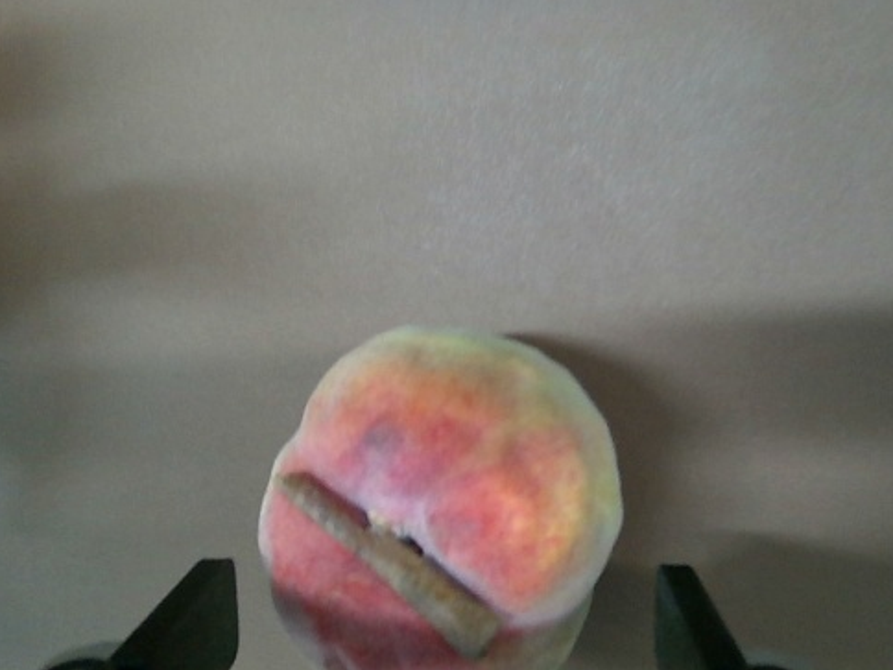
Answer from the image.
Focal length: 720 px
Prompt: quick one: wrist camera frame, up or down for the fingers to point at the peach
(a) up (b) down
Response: a

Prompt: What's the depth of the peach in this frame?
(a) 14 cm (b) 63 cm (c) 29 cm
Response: a

